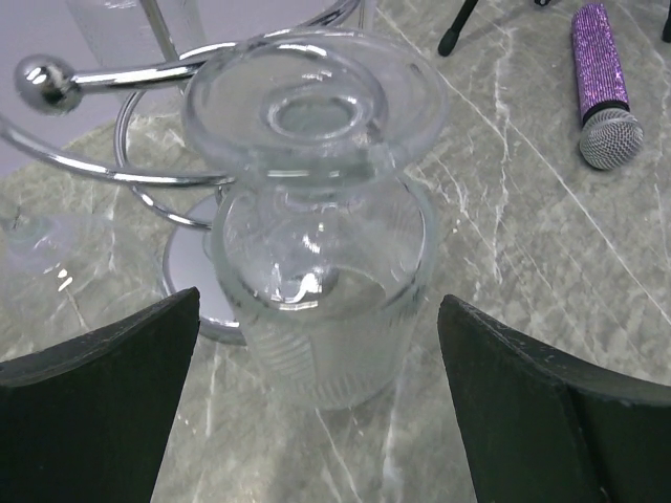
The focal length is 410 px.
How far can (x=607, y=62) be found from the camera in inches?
16.63

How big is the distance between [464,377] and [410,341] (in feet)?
0.679

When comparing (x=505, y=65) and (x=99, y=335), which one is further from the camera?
(x=505, y=65)

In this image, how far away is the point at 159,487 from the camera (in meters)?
0.275

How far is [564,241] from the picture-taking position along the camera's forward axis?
365mm

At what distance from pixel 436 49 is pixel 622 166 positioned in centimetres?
24.6

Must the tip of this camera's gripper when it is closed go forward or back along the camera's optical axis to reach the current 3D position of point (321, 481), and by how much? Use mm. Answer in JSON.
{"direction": "forward", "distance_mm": 127}

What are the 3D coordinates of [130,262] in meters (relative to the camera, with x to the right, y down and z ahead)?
(-0.179, 0.007, 0.358)

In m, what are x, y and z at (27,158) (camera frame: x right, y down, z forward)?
(-0.312, -0.097, 0.414)

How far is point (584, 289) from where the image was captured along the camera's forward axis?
0.342 m

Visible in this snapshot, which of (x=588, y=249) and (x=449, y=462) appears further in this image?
(x=588, y=249)

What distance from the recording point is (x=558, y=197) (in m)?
0.388

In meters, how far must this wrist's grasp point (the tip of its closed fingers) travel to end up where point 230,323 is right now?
0.183

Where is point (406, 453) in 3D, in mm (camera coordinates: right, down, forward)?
(50, 139, 285)

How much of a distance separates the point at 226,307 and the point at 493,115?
341mm

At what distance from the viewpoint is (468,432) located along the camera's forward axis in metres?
0.117

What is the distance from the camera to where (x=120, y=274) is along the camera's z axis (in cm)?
35.3

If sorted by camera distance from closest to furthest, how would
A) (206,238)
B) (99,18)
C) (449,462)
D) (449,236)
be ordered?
1. (99,18)
2. (449,462)
3. (206,238)
4. (449,236)

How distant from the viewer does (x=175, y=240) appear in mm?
344

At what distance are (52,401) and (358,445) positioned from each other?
0.249 m

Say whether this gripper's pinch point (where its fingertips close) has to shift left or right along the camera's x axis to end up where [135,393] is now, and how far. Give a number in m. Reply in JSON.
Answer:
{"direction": "left", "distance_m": 0.044}

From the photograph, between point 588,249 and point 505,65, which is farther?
point 505,65

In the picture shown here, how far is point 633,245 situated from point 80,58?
21.47 inches

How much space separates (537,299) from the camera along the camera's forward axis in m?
0.339

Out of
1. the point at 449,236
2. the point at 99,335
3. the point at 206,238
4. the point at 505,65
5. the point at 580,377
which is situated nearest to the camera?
the point at 580,377

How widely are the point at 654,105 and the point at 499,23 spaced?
0.676 feet

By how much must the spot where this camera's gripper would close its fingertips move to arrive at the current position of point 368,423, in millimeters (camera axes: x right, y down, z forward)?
(31, 104, 145)
